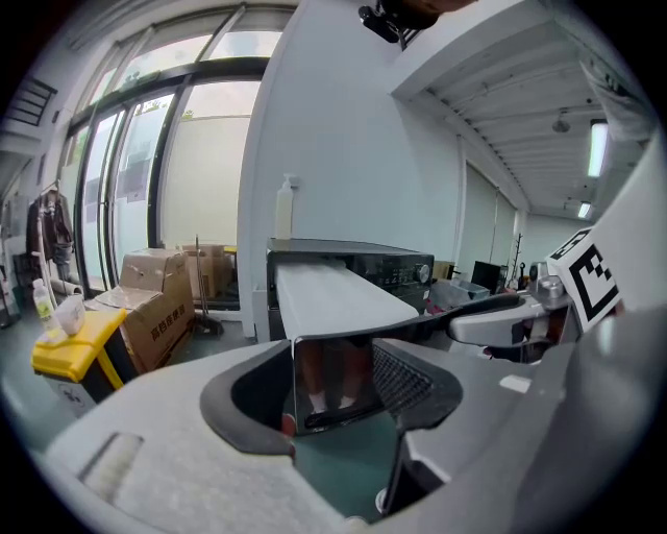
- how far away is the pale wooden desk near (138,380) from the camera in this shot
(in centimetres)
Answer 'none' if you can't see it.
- none
